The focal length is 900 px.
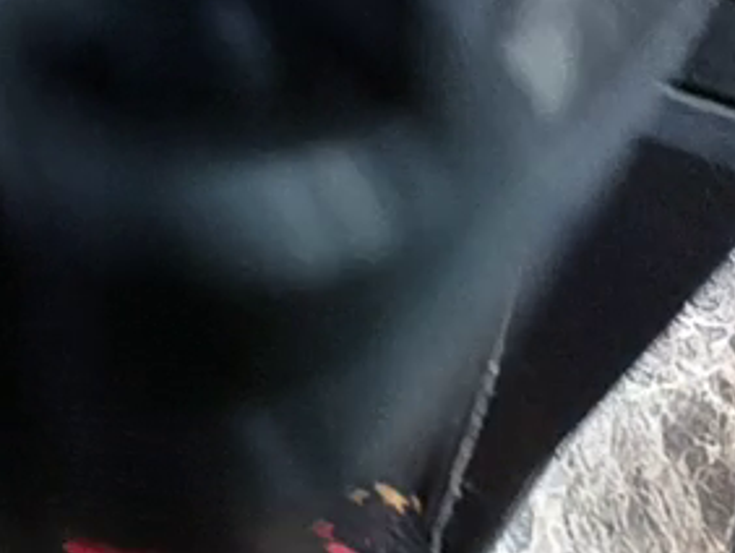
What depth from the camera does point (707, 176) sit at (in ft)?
0.246

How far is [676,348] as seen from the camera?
0.233 m

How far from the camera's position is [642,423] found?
206 mm

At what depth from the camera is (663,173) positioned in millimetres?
77

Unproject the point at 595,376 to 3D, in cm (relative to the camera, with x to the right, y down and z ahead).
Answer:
(2.3, 1.0, 8.8)

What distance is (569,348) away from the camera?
8.8 centimetres

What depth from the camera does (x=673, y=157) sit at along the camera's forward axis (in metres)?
0.075

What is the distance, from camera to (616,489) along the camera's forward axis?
0.620 feet

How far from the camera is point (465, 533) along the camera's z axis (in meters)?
0.104

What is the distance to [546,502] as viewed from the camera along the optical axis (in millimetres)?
178
